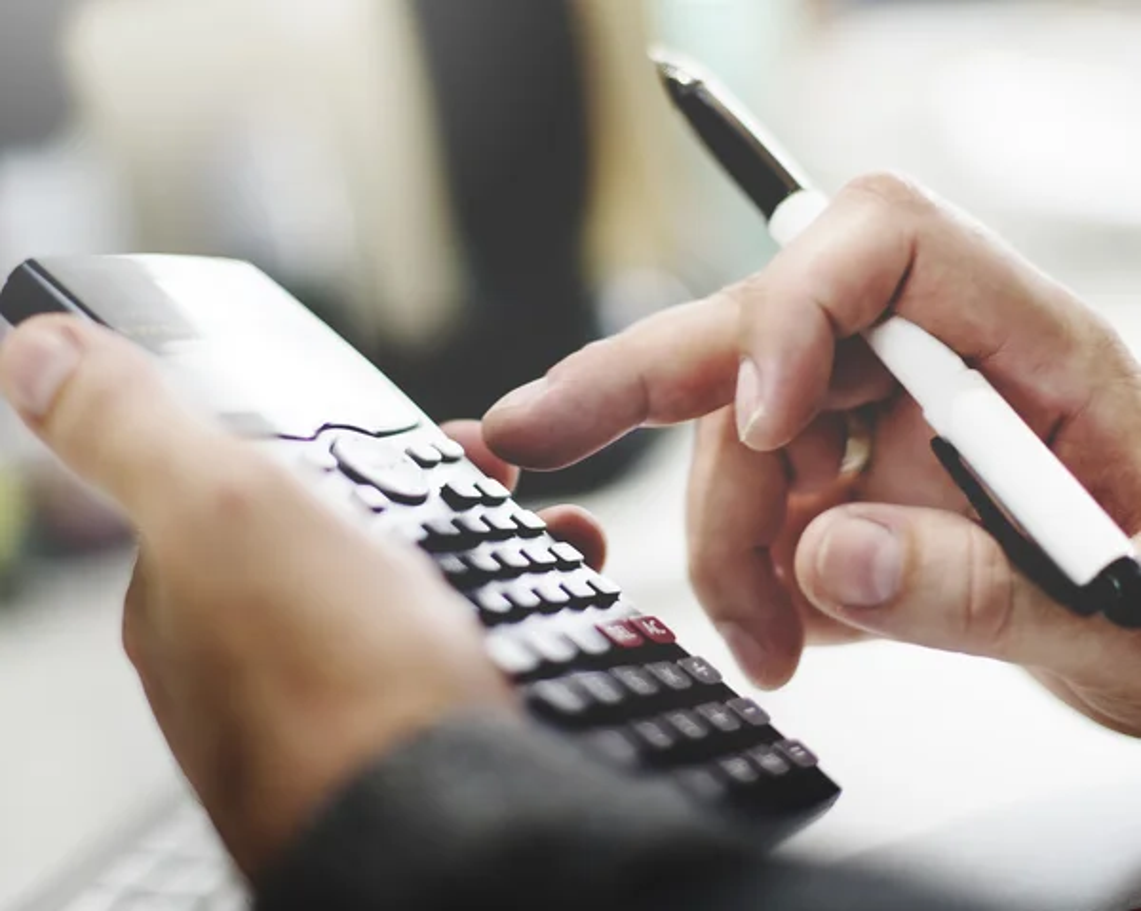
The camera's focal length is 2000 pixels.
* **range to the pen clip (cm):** 31.9
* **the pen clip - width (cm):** 0.4
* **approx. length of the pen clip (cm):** 3.7
